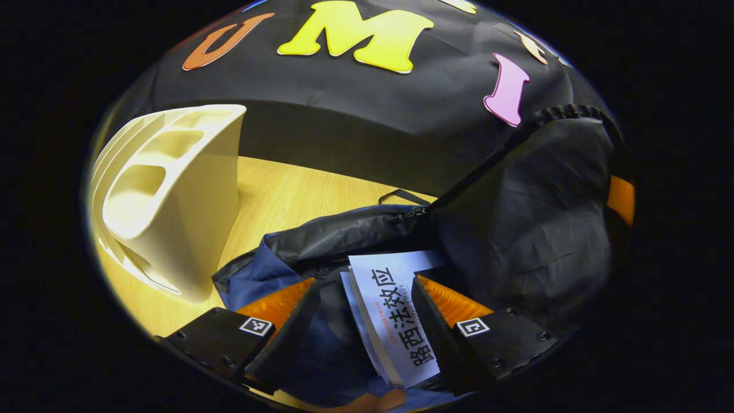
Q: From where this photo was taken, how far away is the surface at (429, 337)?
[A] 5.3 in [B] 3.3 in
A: B
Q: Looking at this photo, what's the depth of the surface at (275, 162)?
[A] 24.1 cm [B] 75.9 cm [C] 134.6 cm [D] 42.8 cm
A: D
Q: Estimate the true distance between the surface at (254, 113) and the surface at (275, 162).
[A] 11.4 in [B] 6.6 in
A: B
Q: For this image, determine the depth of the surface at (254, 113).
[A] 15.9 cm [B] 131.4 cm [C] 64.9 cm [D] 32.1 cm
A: D
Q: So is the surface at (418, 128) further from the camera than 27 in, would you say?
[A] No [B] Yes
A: A
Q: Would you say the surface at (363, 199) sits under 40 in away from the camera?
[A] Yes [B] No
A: A
